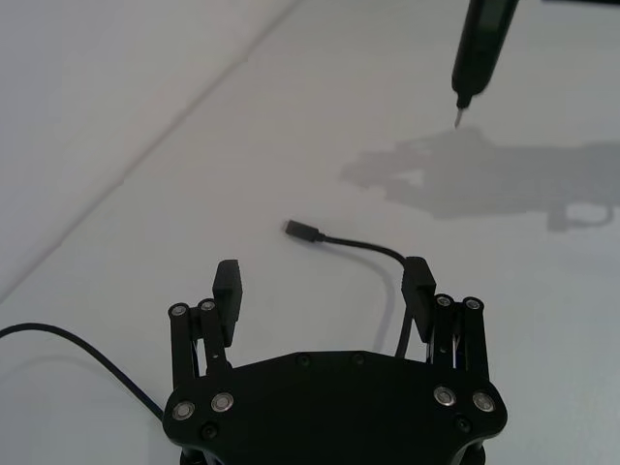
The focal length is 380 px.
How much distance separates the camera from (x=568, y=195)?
10.81 inches

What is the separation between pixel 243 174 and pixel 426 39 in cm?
26.6

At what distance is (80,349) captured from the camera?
0.972ft

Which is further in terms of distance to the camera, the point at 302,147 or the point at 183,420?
the point at 302,147

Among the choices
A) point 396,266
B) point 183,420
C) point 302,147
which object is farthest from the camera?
point 302,147

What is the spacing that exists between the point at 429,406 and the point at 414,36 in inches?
17.63

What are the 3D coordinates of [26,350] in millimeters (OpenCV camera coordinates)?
(-226, 93, 301)

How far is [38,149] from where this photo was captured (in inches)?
13.48

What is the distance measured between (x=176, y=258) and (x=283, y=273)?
0.326 ft

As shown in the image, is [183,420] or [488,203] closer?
[183,420]

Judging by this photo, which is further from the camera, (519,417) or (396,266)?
(396,266)

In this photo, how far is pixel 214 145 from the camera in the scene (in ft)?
1.305

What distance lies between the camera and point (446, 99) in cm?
36.0

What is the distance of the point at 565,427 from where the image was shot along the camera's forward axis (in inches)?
7.82

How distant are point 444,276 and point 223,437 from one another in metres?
0.204

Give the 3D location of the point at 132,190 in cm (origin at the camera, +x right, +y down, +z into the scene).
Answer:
(-17.9, -4.4, 38.3)

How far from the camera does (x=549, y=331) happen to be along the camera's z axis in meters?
0.225

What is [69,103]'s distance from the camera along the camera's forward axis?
0.350 meters

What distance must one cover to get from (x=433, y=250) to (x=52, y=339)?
0.305m

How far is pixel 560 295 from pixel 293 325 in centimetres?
17.3

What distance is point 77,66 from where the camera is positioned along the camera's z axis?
34.5 cm

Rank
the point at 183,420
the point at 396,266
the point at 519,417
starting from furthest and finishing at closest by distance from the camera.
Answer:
the point at 396,266 → the point at 519,417 → the point at 183,420

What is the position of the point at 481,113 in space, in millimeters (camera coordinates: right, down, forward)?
(155, -108, 339)
